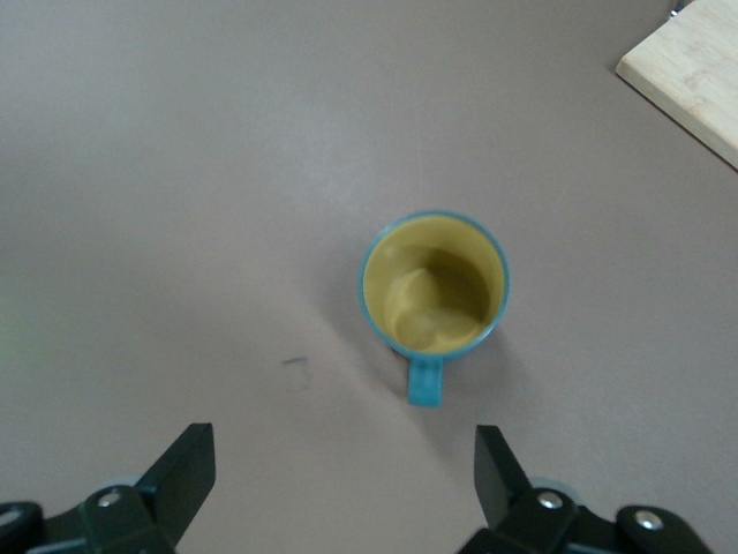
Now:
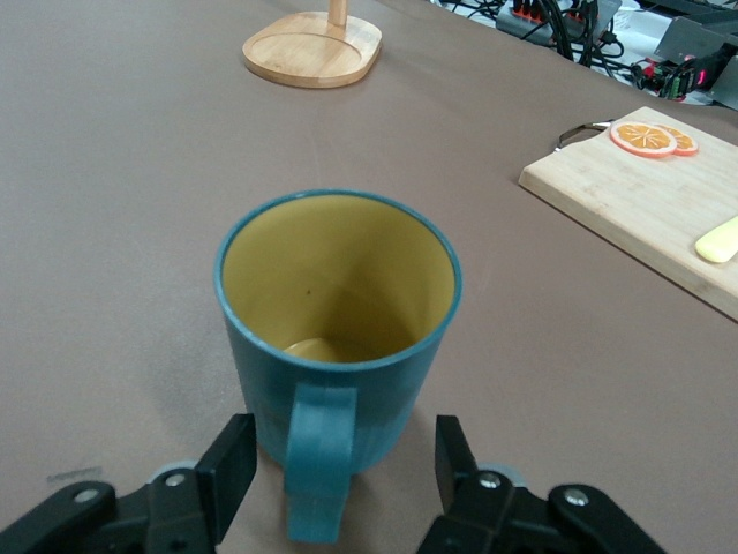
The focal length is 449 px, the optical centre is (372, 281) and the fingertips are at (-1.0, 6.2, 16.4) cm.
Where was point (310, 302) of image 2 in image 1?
[415, 256]
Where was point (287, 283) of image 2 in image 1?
[398, 254]
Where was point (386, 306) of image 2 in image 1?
[469, 262]
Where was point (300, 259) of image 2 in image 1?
[406, 243]
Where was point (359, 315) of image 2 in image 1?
[450, 259]
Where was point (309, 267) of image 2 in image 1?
[413, 244]
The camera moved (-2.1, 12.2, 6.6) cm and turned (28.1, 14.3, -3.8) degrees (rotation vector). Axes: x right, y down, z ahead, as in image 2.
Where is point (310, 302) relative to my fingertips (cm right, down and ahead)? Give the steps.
In image 1: (415, 256)
Lens distortion: small
Corrected for the turn = (415, 256) rotated by (-28.1, -14.3, 3.8) degrees = (292, 491)
Parallax in y = 491 - 302 = 189 px
Pixels from centre = 491 - 281 = 210 px
Depth = (focal length * move down - pixels from centre * move ahead) / parallax = (449 * 12.2 - 210 * 6.6) / 189 = (5477.8 - 1386) / 189 = 4091.8 / 189 = 21.6 cm
Right of the camera = (x - centre x) * depth / focal length = (310 - 372) * 21.6 / 449 = -3.0 cm
Down from the camera = (y - centre y) * depth / focal length = (302 - 281) * 21.6 / 449 = 1.0 cm
Offset = (right, down, depth) - fingertips = (-3.0, 1.0, 21.6) - (-1.0, 6.2, 16.4) = (-2.0, -5.2, 5.2) cm
If I closed now, would that point be between the fingertips? no
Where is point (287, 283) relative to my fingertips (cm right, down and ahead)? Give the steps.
In image 1: (398, 254)
Lens distortion: small
Corrected for the turn = (398, 254) rotated by (-28.1, -14.3, 3.8) degrees = (273, 488)
Parallax in y = 488 - 283 = 205 px
Pixels from centre = 488 - 281 = 207 px
Depth = (focal length * move down - pixels from centre * move ahead) / parallax = (449 * 12.2 - 207 * 6.6) / 205 = (5477.8 - 1366.2) / 205 = 4111.6 / 205 = 20.1 cm
Right of the camera = (x - centre x) * depth / focal length = (287 - 372) * 20.1 / 449 = -3.8 cm
Down from the camera = (y - centre y) * depth / focal length = (283 - 281) * 20.1 / 449 = 0.1 cm
Offset = (right, down, depth) - fingertips = (-3.8, 0.1, 20.1) - (-1.0, 6.2, 16.4) = (-2.8, -6.1, 3.7) cm
If I closed now, would that point be between the fingertips? no
